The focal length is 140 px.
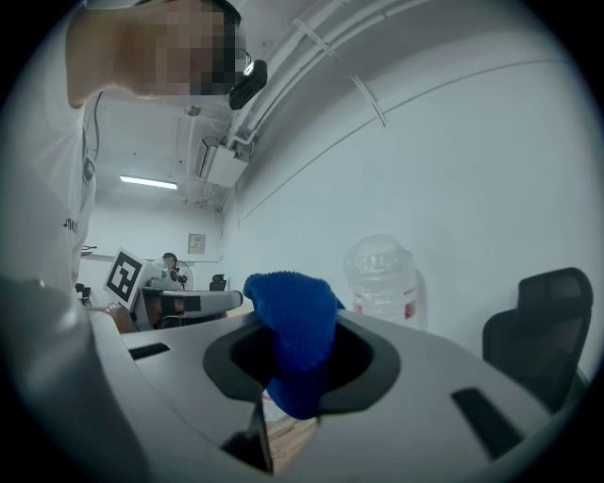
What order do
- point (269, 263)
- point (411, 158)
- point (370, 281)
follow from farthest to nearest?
point (269, 263), point (411, 158), point (370, 281)

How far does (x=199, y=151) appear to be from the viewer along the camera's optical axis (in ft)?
5.316

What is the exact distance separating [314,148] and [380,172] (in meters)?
0.661

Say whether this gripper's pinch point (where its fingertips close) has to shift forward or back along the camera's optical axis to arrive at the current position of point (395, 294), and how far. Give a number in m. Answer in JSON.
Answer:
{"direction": "forward", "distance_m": 0.294}

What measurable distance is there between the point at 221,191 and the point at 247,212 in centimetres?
153.1

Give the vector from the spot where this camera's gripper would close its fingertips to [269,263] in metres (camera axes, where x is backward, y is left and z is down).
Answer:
(-1.429, 0.361, 0.225)

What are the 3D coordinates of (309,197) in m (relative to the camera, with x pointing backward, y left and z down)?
(-1.111, -0.050, -0.326)

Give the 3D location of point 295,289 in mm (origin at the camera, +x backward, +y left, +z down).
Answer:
(-77, 4, 28)

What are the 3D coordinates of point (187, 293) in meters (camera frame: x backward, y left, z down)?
(-0.127, 0.128, 0.062)

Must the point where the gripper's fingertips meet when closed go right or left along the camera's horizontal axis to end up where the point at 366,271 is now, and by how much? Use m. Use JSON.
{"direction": "right", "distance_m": 0.224}

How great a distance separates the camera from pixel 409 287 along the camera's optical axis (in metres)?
0.405

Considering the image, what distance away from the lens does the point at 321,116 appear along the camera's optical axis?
1.051 metres

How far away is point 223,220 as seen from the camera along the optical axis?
3706 mm

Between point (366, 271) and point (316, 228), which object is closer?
point (366, 271)

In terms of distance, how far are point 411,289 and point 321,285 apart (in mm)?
504

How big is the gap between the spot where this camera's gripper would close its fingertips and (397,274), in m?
0.443

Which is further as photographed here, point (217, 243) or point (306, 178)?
point (217, 243)

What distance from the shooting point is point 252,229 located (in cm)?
196.4

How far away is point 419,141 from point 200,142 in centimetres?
237.5

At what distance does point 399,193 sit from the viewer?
60.5cm

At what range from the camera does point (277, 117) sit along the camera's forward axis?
1.601 meters

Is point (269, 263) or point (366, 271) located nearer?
point (366, 271)

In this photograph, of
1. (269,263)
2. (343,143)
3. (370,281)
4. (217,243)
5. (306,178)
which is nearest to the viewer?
(370,281)

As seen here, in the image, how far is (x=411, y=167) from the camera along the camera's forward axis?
55.6 cm

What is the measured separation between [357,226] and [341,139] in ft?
2.156

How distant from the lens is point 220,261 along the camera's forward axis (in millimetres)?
3650

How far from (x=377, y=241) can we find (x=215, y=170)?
249.5 cm
